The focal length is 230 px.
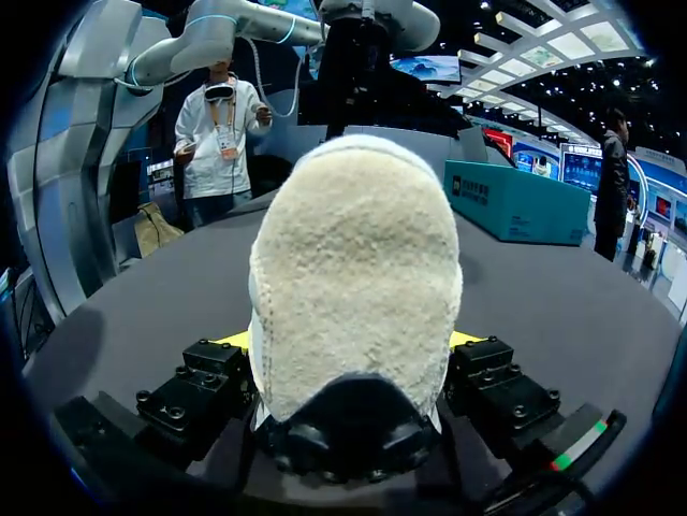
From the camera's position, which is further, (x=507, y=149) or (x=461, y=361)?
(x=507, y=149)

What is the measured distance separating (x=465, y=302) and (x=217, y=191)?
118.9 centimetres

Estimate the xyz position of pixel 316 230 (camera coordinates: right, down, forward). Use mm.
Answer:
(-8, -4, 57)

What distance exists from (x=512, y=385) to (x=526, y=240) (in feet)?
1.415

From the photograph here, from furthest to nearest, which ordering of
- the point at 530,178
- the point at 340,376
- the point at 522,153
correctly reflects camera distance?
the point at 522,153
the point at 530,178
the point at 340,376

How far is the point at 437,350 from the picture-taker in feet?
0.186

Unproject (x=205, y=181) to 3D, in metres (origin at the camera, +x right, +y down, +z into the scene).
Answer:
(-0.723, -0.339, 0.953)

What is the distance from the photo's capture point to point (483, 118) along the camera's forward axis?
365.3 cm

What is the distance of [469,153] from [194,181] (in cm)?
126.4

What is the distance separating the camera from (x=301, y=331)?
0.055 meters

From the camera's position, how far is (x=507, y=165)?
228.6 centimetres

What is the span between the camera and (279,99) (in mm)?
2233

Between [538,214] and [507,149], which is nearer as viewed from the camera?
[538,214]

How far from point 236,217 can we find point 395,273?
49.7cm

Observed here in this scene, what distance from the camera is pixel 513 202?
32.9cm

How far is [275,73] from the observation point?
223.3cm

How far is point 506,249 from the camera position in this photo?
1.049ft

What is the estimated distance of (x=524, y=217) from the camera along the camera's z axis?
33.7 cm

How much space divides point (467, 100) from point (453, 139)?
8.654 ft

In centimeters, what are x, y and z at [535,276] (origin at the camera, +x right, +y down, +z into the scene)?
(25.5, 3.9, 23.2)

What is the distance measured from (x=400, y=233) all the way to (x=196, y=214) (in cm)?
123.1

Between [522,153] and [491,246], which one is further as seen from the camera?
[522,153]

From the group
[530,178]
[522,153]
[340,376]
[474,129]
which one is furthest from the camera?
[522,153]
